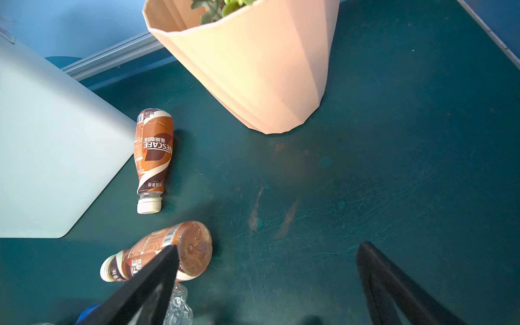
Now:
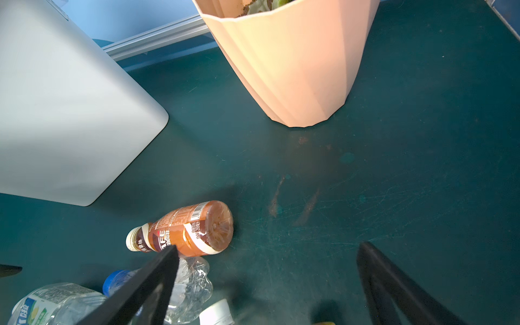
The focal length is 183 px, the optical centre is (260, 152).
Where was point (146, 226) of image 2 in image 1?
[121, 254]
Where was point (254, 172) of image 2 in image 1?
[233, 185]
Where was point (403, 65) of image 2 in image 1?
[375, 62]
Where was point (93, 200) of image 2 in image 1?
[67, 230]
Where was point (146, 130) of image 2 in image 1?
[120, 149]
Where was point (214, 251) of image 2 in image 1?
[190, 277]
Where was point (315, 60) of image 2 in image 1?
[276, 68]
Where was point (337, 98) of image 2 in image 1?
[310, 102]
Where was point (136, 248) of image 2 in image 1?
[111, 278]
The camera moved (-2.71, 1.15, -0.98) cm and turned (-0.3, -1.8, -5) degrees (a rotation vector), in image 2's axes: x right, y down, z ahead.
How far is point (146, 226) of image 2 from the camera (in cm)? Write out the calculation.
Match in image 1: (121, 254)
Lens distortion: small, but non-square pixels can throw off triangulation
Estimated depth ≈ 25.8 cm
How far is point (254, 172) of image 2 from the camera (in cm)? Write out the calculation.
Match in image 1: (233, 185)
Lens distortion: small
Corrected for the turn = (233, 185) rotated by (0.3, 1.8, 5) degrees = (236, 182)
Disparity in x = 236 - 254 = -18 px
Pixels from centre = 236 - 260 = -24 px
Depth = (focal length × move right - pixels from centre × move ahead) / disparity = (183 × (-2.71) - (-24) × (-0.98)) / (-18) = (-495.93 - 23.52) / (-18) = -519.45 / (-18) = 28.9 cm
